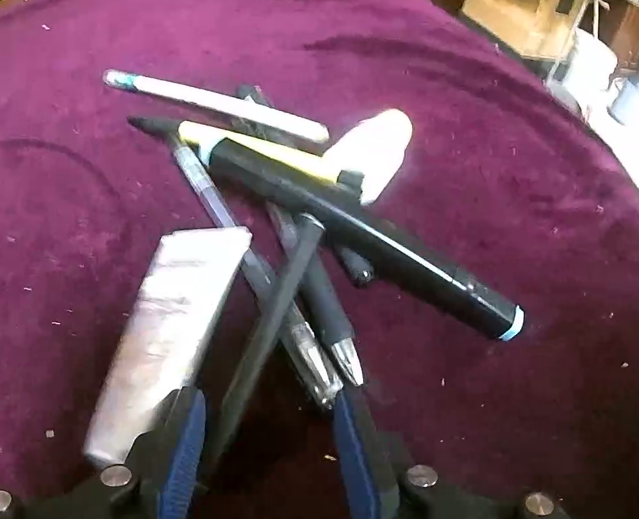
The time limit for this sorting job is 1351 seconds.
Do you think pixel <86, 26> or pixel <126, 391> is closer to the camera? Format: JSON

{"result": "pixel <126, 391>"}

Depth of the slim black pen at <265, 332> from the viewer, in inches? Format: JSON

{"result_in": 5.1}

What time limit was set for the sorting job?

The time limit is 1351 seconds.

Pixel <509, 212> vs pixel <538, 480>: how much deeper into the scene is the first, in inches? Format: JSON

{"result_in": 2.8}

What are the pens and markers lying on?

A dark purple cloth

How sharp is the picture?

The picture is somewhat soft and grainy, without much fine detail.

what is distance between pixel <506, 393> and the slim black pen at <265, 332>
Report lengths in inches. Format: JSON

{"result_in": 3.8}

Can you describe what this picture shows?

A pile of pens and markers, with a pale rectangular item beside it, lies on a purple cloth in front of black and blue gripper fingers.

